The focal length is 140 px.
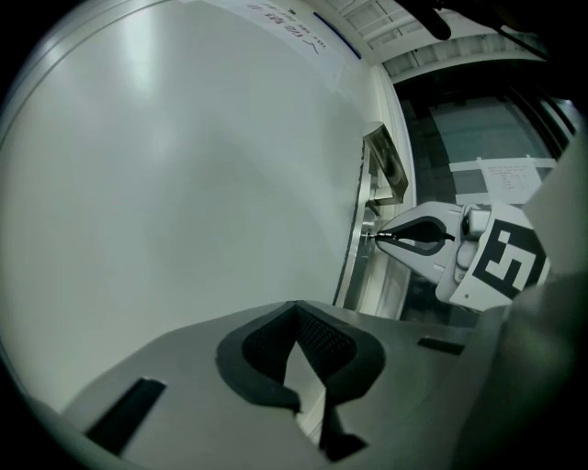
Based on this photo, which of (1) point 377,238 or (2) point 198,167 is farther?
(1) point 377,238

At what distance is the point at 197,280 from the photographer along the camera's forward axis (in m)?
0.080

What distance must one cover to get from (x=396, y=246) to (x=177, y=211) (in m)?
0.220

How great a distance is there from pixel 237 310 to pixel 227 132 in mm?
139

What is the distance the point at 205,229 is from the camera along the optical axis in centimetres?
8.3

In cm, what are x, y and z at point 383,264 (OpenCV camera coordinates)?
(15.1, 5.1, 21.1)

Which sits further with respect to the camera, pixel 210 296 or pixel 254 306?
pixel 254 306

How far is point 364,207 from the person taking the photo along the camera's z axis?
0.614 feet

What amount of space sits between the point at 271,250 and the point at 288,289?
0.043 metres

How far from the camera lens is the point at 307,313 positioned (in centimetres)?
8.8

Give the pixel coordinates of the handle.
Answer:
(390, 165)

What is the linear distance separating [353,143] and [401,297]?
0.312m

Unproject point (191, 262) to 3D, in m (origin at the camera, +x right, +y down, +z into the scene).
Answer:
(-0.068, 0.019, 0.078)

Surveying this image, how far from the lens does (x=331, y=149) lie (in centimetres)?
16.0

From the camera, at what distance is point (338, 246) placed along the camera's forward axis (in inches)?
6.70

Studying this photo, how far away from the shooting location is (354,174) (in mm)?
193

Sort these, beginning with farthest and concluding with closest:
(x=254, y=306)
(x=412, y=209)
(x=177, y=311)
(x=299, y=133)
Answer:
(x=412, y=209) > (x=299, y=133) > (x=254, y=306) > (x=177, y=311)

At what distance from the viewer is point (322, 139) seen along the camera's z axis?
0.150 m
